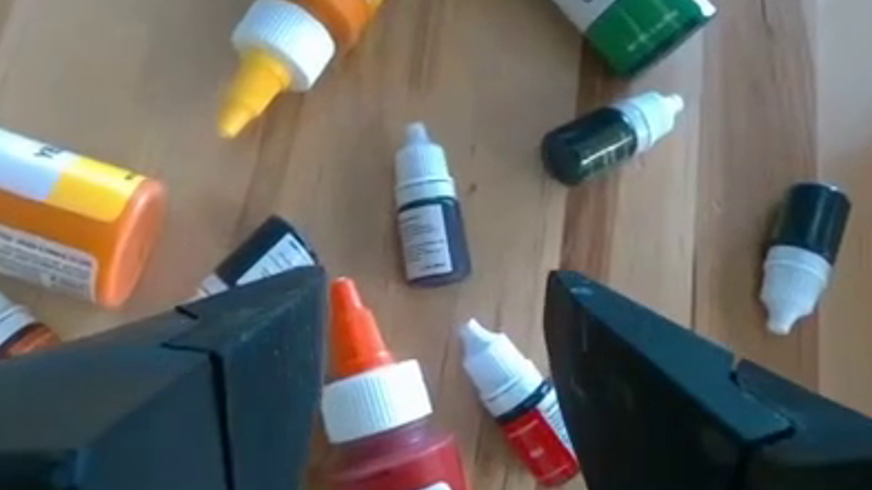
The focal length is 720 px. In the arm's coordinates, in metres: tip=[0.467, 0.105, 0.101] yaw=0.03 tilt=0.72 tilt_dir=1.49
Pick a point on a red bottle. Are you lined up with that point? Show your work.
Red bottle: at (384, 437)
Spot straight below the gripper: (385, 356)
Error right in the picture: about -0.001 m
Error up in the picture: about -0.020 m
Picture right, in the arm's axes = (cos(yaw), sin(yaw)) = (cos(0.03), sin(0.03)) = (1.000, 0.030)
Picture up, in the arm's axes = (-sin(yaw), cos(yaw)) = (-0.030, 1.000)
Move = error right * picture right + error up * picture up = -0.001 * (1.000, 0.030) + (-0.020) * (-0.030, 1.000) = (0.000, -0.020) m
Goal = tip + move = (0.467, 0.105) + (0.000, -0.020) = (0.467, 0.085) m
Distance to move = sqrt(0.000^2 + (-0.020)^2) = 0.02000 m
Lined up (within 0.02 m)? 0.02000 >= 0.02, so no
